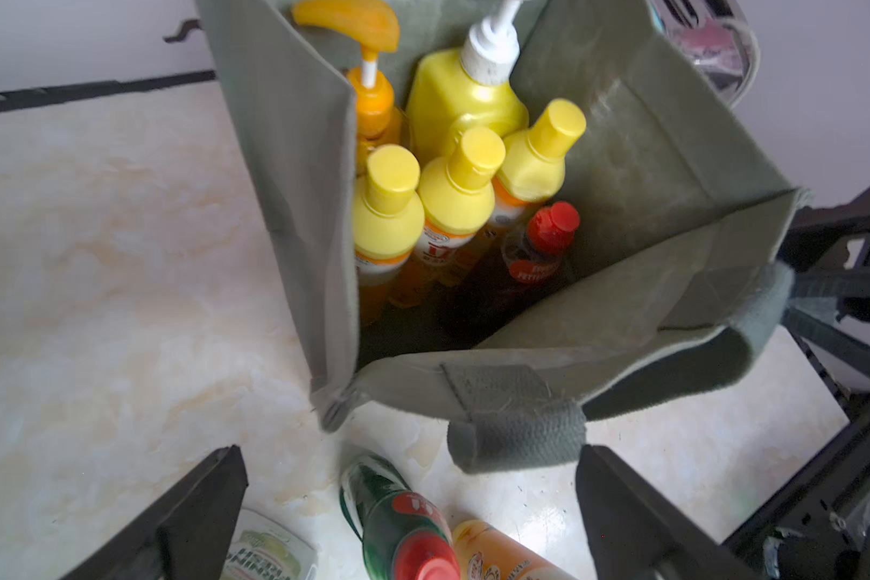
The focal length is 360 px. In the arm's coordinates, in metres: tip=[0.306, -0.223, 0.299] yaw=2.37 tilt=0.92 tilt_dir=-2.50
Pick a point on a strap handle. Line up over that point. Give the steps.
Strap handle: at (518, 431)
Spot straight below the gripper: (349, 451)
Error right in the picture ~ 0.044 m
Error up in the picture ~ 0.011 m
Picture right, in the arm's axes = (cos(yaw), sin(yaw)) = (cos(2.37), sin(2.37)) = (-0.717, 0.697)
Picture up, in the arm's axes = (-sin(yaw), cos(yaw)) = (-0.697, -0.717)
Move = error right * picture right + error up * picture up = 0.044 * (-0.717, 0.697) + 0.011 * (-0.697, -0.717) = (-0.039, 0.023) m
Goal = tip + move = (0.306, -0.223) + (-0.039, 0.023) = (0.267, -0.200) m
Distance to move = sqrt((-0.039)**2 + 0.023**2) = 0.045 m
Lined up already (within 0.02 m)? 0.045 >= 0.02, so no
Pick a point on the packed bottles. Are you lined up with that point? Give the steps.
Packed bottles: at (456, 195)
Spot straight below the gripper: (349, 451)
Error right in the picture ~ 0.046 m
Error up in the picture ~ 0.138 m
Picture right, in the arm's axes = (cos(yaw), sin(yaw)) = (cos(2.37), sin(2.37)) = (-0.717, 0.697)
Picture up, in the arm's axes = (-sin(yaw), cos(yaw)) = (-0.697, -0.717)
Move = error right * picture right + error up * picture up = 0.046 * (-0.717, 0.697) + 0.138 * (-0.697, -0.717) = (-0.129, -0.067) m
Goal = tip + move = (0.306, -0.223) + (-0.129, -0.067) = (0.177, -0.290) m
Distance to move = sqrt((-0.129)**2 + (-0.067)**2) = 0.145 m
Lined up (within 0.02 m)? 0.145 >= 0.02, so no
